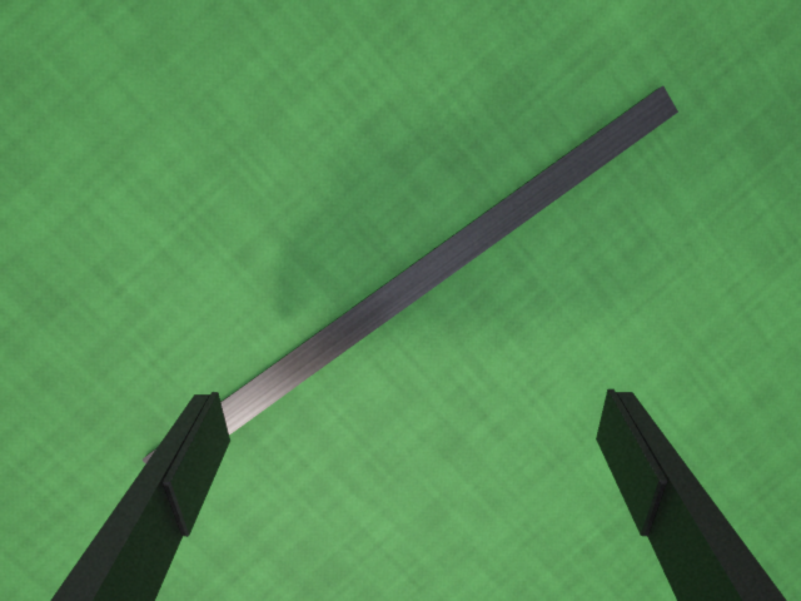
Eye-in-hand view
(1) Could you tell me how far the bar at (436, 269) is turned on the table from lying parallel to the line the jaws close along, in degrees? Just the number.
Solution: 35
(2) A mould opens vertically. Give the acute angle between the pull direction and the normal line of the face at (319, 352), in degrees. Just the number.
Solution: 0
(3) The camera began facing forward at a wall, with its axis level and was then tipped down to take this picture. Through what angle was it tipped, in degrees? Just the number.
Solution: 81
